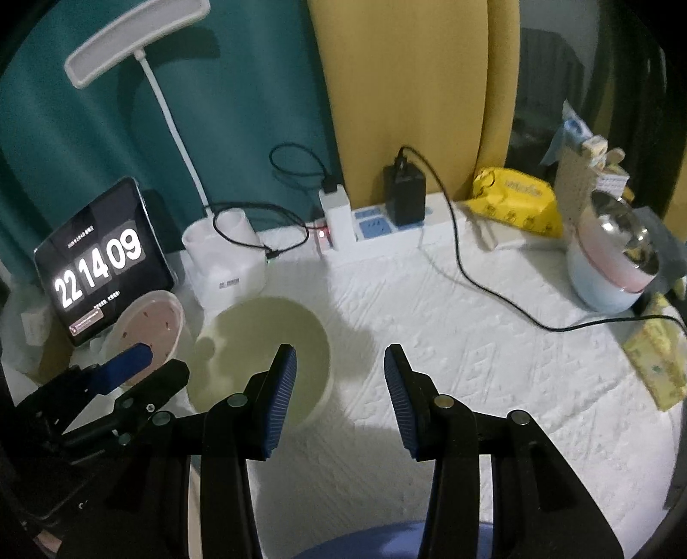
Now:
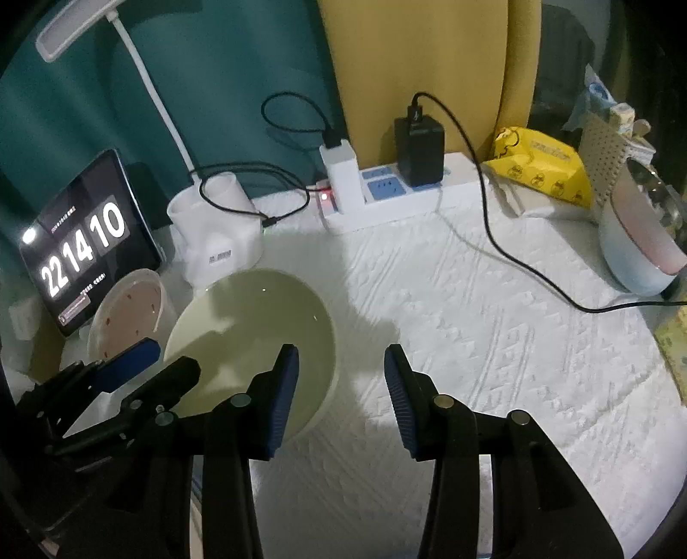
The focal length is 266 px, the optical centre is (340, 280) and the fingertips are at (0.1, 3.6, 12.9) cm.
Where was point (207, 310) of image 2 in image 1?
[216, 329]
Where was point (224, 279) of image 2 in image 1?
[233, 303]
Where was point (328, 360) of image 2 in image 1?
[323, 371]
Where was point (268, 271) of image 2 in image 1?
[273, 297]
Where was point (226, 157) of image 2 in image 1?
[237, 196]
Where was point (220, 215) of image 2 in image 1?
[230, 246]
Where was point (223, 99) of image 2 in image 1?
[236, 144]
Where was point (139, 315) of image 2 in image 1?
[155, 331]
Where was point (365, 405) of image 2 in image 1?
[354, 409]
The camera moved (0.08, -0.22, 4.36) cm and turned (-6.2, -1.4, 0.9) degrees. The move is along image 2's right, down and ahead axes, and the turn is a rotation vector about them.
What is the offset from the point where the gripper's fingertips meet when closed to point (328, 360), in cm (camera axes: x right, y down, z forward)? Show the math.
Same point in image 1: (323, 371)
Lens distortion: too large to triangulate
Estimated depth ≈ 13.8 cm
Right of the camera ≈ -0.7 cm
Down from the camera ≈ 4.3 cm
From the fingertips = (right, down, depth) - fingertips = (-0.7, 4.3, 13.8) - (0.1, 3.6, 12.9) = (-0.8, 0.7, 0.9) cm
Is that point where the fingertips would close? maybe
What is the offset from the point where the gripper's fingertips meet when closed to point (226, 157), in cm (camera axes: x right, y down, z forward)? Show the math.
Same point in image 1: (237, 196)
Lens distortion: too large to triangulate
Estimated depth ≈ 25.7 cm
Right of the camera ≈ -12.8 cm
Down from the camera ≈ -13.9 cm
From the fingertips = (right, down, depth) - fingertips = (-12.8, -13.9, 25.7) - (0.1, 3.6, 12.9) = (-12.9, -17.5, 12.8) cm
Is that point where the fingertips would close? no
